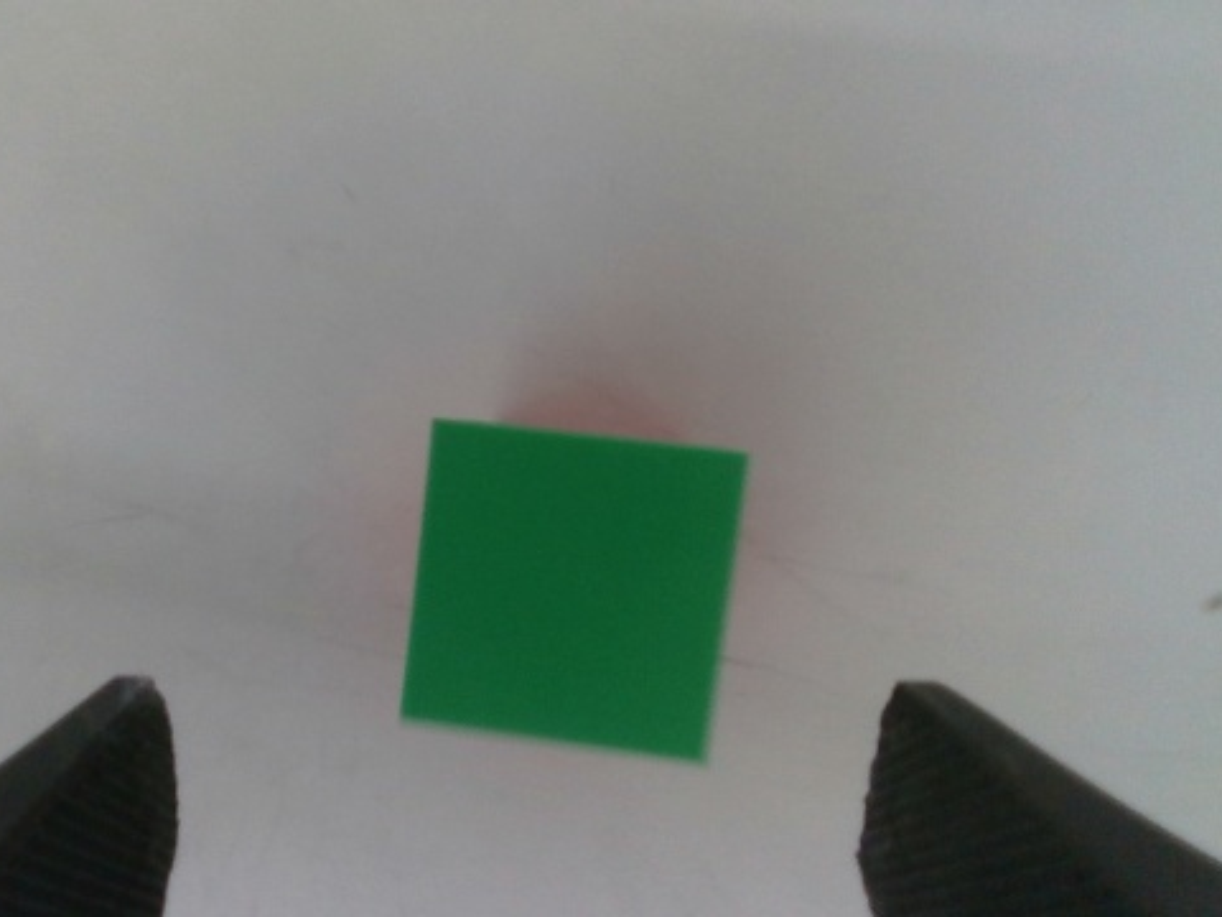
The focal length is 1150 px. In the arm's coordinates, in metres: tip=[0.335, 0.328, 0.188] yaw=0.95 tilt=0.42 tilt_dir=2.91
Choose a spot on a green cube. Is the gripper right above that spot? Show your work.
Green cube: at (576, 592)
Going straight down, the gripper lands at: (565, 671)
Offset right in the image ≈ 0.001 m
Offset up in the image ≈ 0.012 m
Image right, in the arm's axes = (cos(yaw), sin(yaw)) = (cos(0.95), sin(0.95)) = (0.582, 0.813)
Image up, in the arm's axes = (-sin(yaw), cos(yaw)) = (-0.813, 0.582)
Move = offset right × image right + offset up × image up = 0.001 × (0.582, 0.813) + 0.012 × (-0.813, 0.582) = (-0.009, 0.008) m
New position = tip + move = (0.335, 0.328) + (-0.009, 0.008) = (0.326, 0.336) m
Distance to move = √((-0.009)² + 0.008²) = 0.012 m
Lined up (within 0.02 m)? 0.012 < 0.02, so yes
